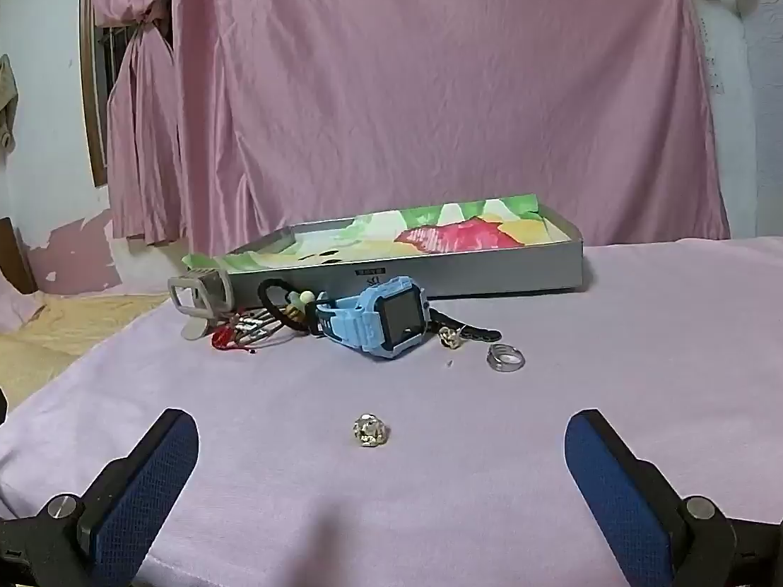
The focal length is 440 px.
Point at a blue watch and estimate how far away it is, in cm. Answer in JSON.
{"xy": [384, 321], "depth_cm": 24.5}
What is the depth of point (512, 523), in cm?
12.8
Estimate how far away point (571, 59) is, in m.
0.944
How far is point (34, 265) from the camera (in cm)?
196.1
